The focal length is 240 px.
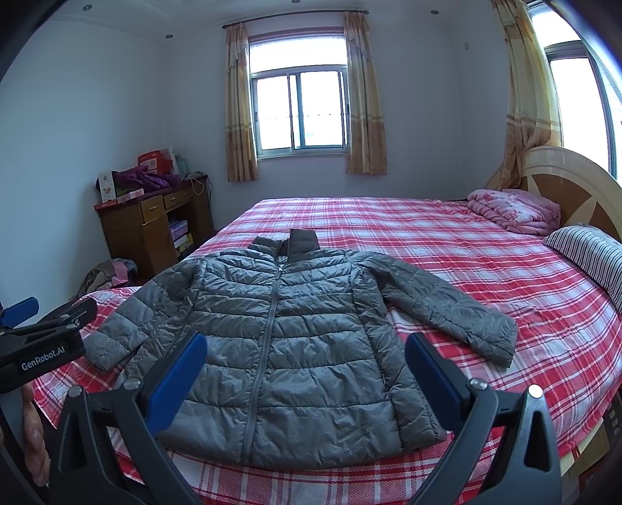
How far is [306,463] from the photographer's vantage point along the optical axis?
0.227 meters

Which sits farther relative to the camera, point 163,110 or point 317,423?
point 163,110

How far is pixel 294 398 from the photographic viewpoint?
0.306 metres

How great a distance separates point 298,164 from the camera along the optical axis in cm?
231.6

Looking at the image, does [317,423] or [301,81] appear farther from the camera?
[301,81]

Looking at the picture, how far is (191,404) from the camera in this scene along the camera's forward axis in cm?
29.1

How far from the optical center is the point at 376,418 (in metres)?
0.263

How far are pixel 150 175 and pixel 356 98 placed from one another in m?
2.025

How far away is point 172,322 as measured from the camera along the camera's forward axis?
0.441 m

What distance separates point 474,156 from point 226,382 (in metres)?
2.633

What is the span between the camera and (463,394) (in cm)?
6.4

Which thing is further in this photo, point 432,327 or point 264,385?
point 432,327

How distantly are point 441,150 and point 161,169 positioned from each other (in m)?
2.915

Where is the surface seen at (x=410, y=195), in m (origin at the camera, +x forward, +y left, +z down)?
(2.263, -1.113, -0.743)

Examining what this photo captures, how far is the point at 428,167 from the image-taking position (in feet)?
6.879

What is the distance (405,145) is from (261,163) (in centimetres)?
151.3

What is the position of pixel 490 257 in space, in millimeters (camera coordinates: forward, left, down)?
(653, -653, -31)
